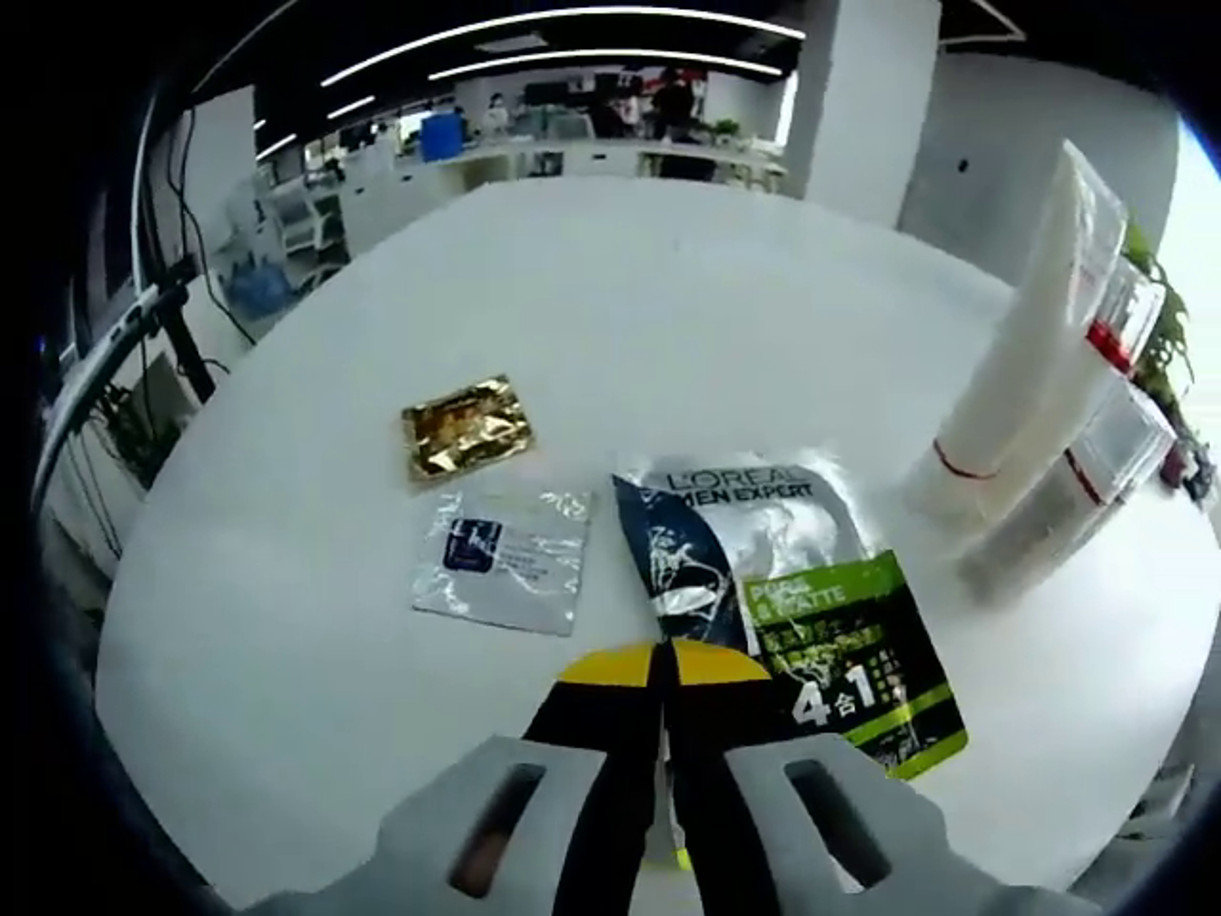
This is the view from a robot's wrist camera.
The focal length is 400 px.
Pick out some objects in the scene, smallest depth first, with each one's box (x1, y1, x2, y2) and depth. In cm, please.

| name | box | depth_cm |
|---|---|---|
| green and black packet | [742, 550, 967, 779] | 12.7 |
| silver and blue packet | [412, 471, 591, 635] | 14.8 |
| silver and blue packet | [612, 450, 967, 779] | 15.2 |
| gold foil sachet | [401, 376, 534, 481] | 19.1 |
| green potted plant | [712, 118, 740, 145] | 368.0 |

